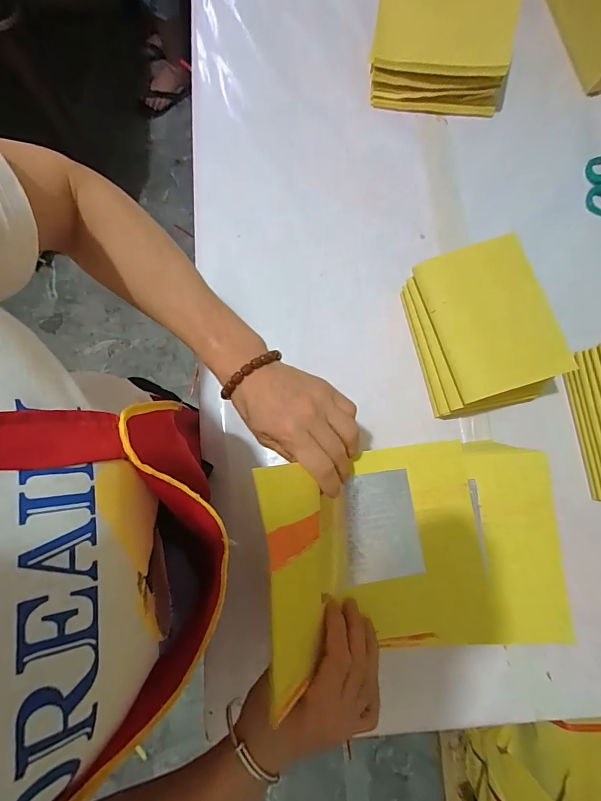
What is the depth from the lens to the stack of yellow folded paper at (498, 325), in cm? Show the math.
Edges: (462, 247), (510, 403)
True size parallel to the image plane ≈ 16.9 cm
Apparent size = √((510 - 462)² + (403 - 247)²) = 163 px
Focal length ≈ 390 px
Distance from the camera = focal length × true size / apparent size = 390 × 16.9 / 163 = 40.4 cm
